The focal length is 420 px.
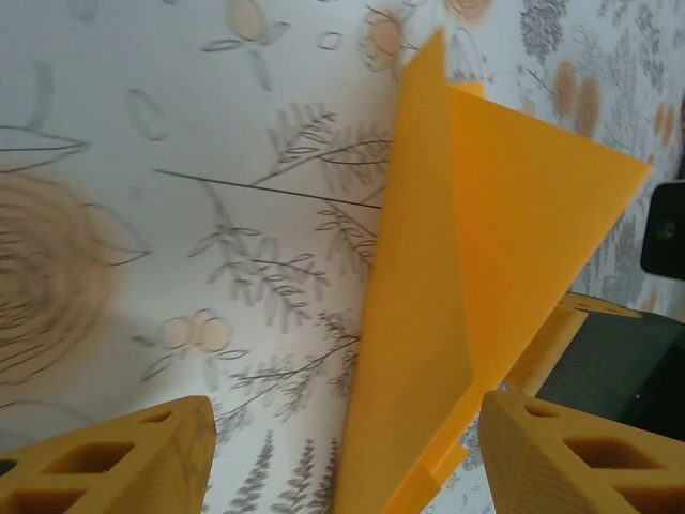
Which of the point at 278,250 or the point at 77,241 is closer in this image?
the point at 77,241

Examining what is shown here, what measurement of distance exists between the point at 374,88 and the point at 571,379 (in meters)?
0.117

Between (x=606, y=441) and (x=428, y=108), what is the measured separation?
0.092 meters

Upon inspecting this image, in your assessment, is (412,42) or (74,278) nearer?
(74,278)

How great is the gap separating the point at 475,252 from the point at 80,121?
0.323ft

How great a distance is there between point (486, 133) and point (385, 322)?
0.205 feet

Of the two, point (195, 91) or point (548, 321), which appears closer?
point (195, 91)

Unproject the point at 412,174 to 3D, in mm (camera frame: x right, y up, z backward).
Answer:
(22, 25, -125)

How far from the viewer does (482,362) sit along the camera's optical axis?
118 millimetres

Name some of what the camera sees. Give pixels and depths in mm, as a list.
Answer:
- paper plane (471, 268): 118 mm

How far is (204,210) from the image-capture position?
10.1cm

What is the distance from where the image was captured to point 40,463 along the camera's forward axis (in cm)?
6.4

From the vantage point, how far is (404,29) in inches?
5.28

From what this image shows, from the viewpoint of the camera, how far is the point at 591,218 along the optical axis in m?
0.103

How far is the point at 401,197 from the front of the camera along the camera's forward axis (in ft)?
0.422

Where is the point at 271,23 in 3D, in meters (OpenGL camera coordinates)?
(-0.016, 0.058, -0.103)

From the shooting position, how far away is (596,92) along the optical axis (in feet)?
0.836

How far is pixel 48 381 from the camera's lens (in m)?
0.085
